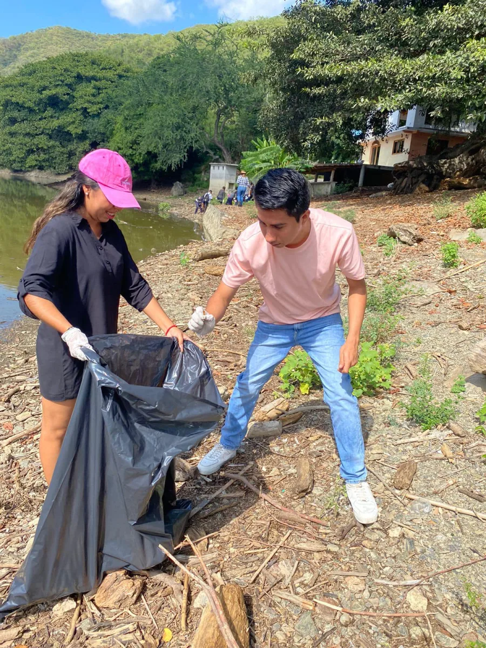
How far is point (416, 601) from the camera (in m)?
2.246
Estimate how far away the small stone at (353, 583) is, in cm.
236.3
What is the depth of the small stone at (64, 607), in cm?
226.4
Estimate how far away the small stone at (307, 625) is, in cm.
216.8
